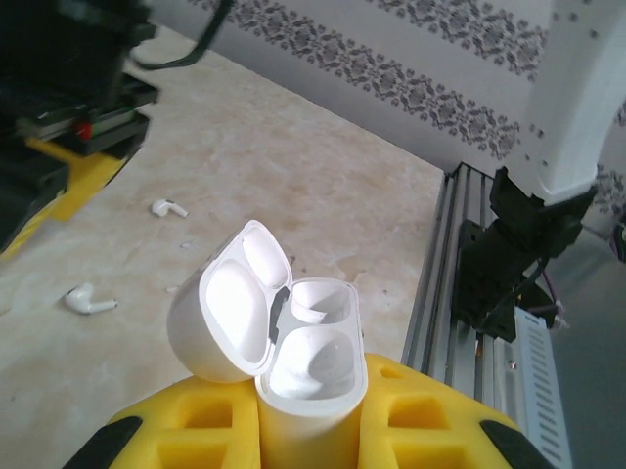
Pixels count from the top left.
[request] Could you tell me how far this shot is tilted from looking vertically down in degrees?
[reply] 52
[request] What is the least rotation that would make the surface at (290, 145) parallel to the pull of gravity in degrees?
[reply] 90
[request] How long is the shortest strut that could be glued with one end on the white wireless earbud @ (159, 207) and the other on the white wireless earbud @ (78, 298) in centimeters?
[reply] 9.4
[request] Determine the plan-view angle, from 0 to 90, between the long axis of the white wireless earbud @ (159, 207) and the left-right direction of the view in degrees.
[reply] 17
